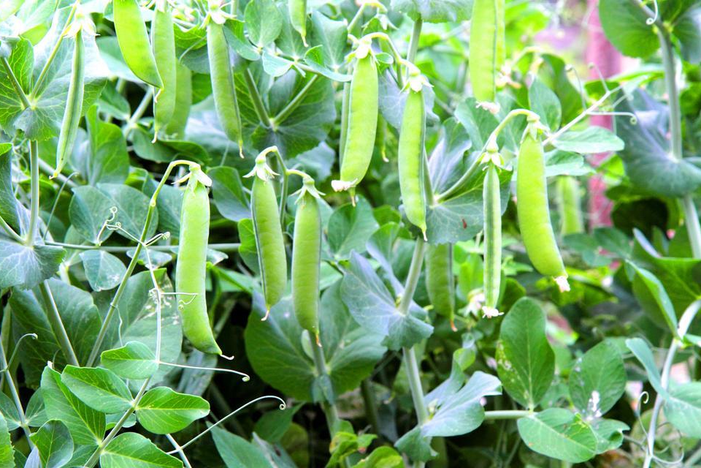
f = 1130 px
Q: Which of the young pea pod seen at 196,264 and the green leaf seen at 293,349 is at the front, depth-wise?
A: The young pea pod
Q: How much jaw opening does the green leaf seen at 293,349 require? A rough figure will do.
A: 0.06 metres
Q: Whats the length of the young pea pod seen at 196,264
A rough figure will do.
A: 0.07 metres
